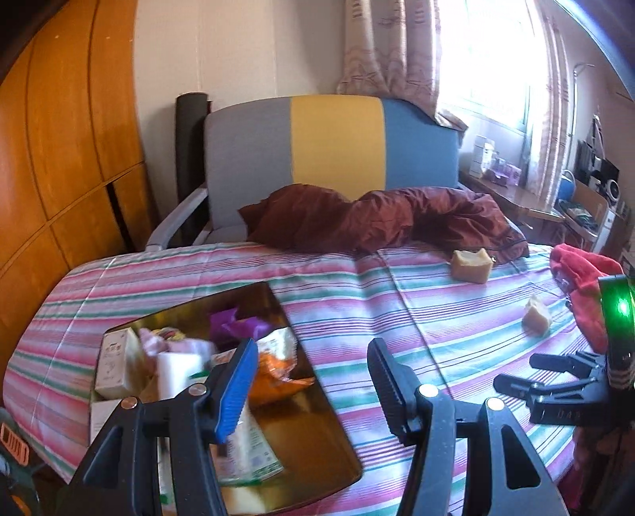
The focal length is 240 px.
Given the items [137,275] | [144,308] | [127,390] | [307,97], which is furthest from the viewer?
[307,97]

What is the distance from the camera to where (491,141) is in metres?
0.901

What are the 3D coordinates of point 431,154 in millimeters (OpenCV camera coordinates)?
(519, -533, 869)

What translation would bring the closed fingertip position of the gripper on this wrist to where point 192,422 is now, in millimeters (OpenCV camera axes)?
(-36, 9, -73)

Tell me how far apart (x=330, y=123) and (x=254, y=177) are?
37.8 cm

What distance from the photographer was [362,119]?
0.817 m

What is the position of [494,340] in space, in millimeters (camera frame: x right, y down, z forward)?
(285, 98, 293)

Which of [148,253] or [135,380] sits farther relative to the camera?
[148,253]

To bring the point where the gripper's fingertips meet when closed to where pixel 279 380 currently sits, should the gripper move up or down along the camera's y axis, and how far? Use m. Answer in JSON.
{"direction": "down", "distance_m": 0.057}

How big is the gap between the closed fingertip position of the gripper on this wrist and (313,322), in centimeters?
20.9

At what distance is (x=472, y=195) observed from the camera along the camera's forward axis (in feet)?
1.584

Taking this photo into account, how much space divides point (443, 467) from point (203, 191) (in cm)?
108.0

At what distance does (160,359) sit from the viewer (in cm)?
17.8

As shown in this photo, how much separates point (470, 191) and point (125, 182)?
1.435m

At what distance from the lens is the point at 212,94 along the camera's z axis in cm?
89.0

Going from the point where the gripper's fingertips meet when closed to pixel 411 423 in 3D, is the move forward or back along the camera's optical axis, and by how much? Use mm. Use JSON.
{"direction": "back", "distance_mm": 67}

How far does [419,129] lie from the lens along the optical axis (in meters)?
0.825

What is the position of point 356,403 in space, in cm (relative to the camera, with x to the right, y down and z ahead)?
(4.9, 13.9, 24.3)

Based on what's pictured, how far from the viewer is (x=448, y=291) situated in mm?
383

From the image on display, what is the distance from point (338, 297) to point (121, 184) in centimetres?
120.8

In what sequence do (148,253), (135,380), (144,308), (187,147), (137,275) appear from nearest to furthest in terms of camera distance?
(135,380), (144,308), (137,275), (148,253), (187,147)

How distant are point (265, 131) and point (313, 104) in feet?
0.733

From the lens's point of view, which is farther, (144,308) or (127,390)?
(144,308)

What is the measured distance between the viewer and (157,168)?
109.3 centimetres

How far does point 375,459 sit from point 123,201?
134.9 centimetres

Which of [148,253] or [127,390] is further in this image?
[148,253]

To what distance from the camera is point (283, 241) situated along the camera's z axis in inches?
18.61
